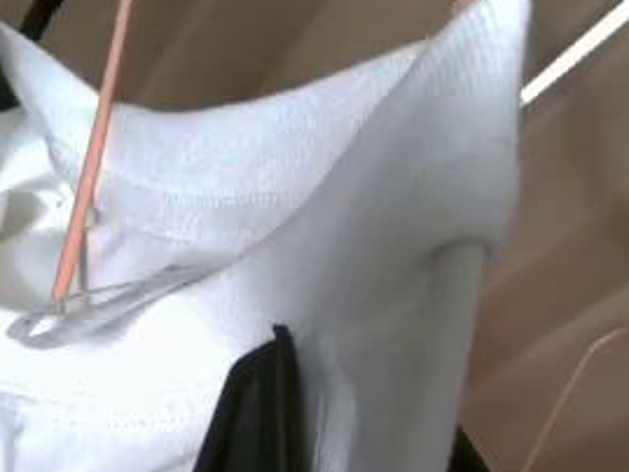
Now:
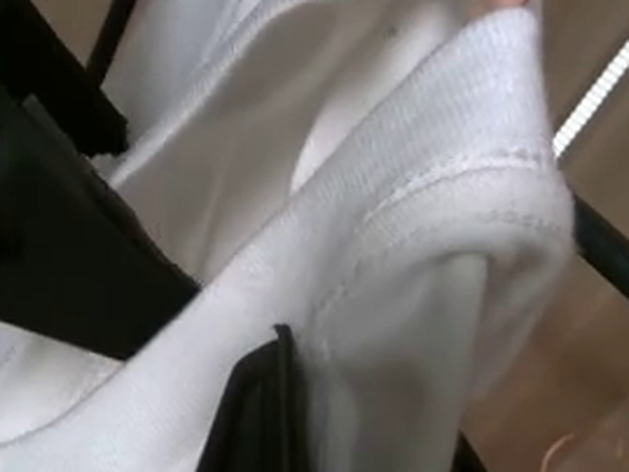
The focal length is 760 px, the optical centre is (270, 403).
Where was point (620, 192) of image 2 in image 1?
out of view
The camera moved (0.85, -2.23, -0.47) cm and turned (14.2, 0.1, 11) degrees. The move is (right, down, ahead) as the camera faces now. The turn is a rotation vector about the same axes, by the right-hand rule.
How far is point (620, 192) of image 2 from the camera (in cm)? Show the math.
Match in image 1: out of view, so can't triangulate
Depth by eye ≈ 60.8 cm
